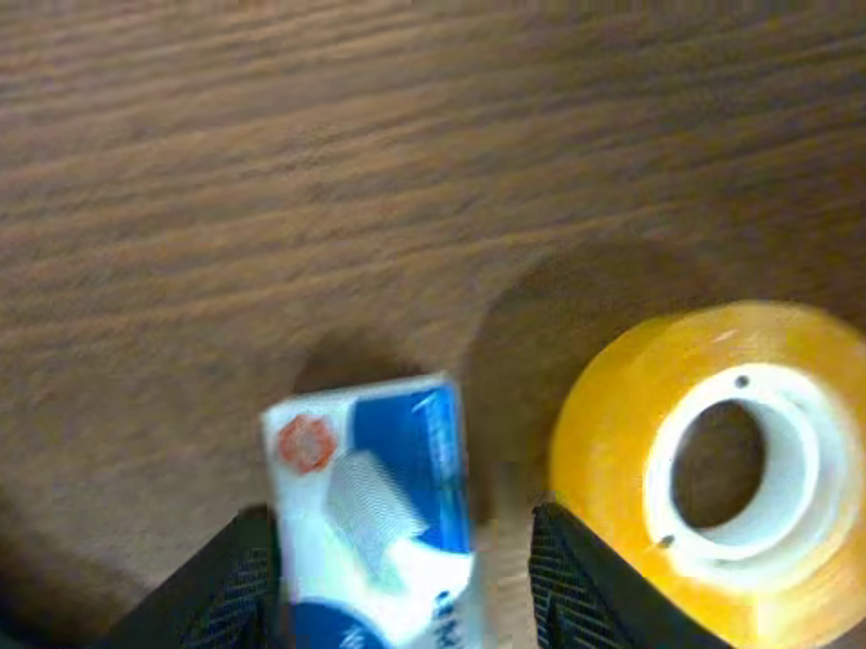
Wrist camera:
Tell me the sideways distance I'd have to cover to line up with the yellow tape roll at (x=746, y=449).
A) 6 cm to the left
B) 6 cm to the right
B
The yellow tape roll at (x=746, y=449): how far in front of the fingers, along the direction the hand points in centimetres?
2 cm
